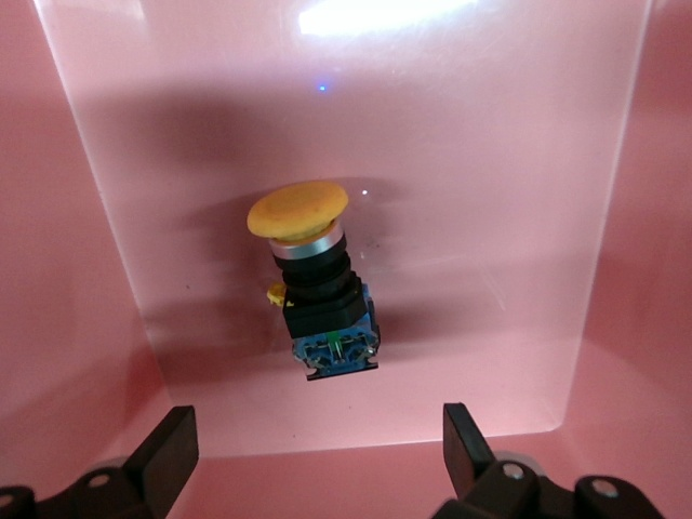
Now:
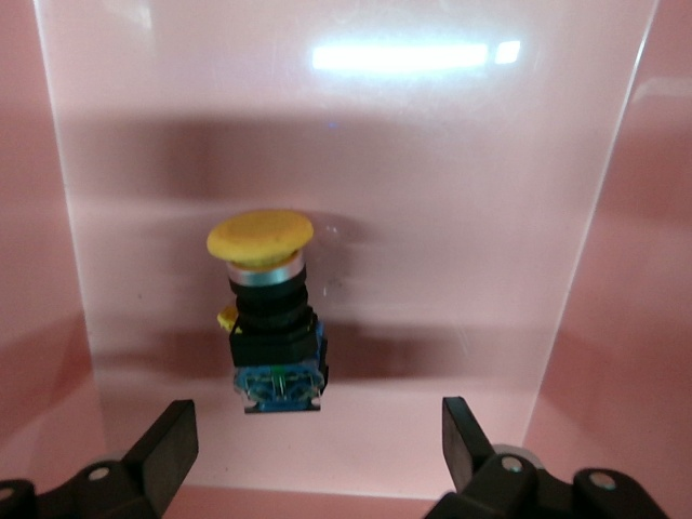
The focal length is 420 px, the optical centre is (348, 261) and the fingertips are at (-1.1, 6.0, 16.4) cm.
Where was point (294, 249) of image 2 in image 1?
[333, 217]
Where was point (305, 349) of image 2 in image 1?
[356, 312]
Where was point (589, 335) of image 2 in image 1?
[632, 259]
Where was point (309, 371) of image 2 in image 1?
[362, 332]
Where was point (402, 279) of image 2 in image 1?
[439, 231]
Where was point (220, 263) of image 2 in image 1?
[262, 241]
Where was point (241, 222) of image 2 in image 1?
[278, 198]
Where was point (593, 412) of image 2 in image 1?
[642, 345]
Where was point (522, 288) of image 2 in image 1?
[558, 221]
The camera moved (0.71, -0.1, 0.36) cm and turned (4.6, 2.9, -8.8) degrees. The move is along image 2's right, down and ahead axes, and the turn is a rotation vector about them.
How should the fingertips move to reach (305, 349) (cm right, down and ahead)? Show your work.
Match in image 1: (356, 312)
Lens distortion: small
Corrected for the turn = (356, 312) rotated by (-4.6, -2.9, 8.8) degrees = (324, 346)
Parallax in x = 324 - 305 = 19 px
Pixels from centre = 324 - 348 = -24 px
Depth = (focal length × move right - pixels from centre × move ahead) / parallax = (420 × 0.71 - (-24) × 0.36) / 19 = (298.2 - (-8.64)) / 19 = 306.84 / 19 = 16.1 cm
Right of the camera = (x - centre x) × depth / focal length = (305 - 348) × 16.1 / 420 = -1.6 cm
Down from the camera = (y - centre y) × depth / focal length = (349 - 261) × 16.1 / 420 = 3.4 cm
From the fingertips = (right, down, depth) - fingertips = (-1.6, 3.4, 16.1) - (-1.1, 6.0, 16.4) = (-0.5, -2.6, -0.3) cm
Between the fingers? no
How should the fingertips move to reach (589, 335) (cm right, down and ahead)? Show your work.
Match in image 1: (632, 259)
Lens distortion: small
Corrected for the turn = (632, 259) rotated by (-4.6, -2.9, 8.8) degrees = (598, 333)
Parallax in x = 598 - 589 = 9 px, too small to triangulate
Depth by eye ≈ 16.7 cm
Right of the camera = (x - centre x) × depth / focal length = (589 - 348) × 16.7 / 420 = 9.6 cm
Down from the camera = (y - centre y) × depth / focal length = (335 - 261) × 16.7 / 420 = 2.9 cm
From the fingertips = (right, down, depth) - fingertips = (9.6, 2.9, 16.7) - (-1.1, 6.0, 16.4) = (10.7, -3.1, 0.3) cm
Between the fingers? no
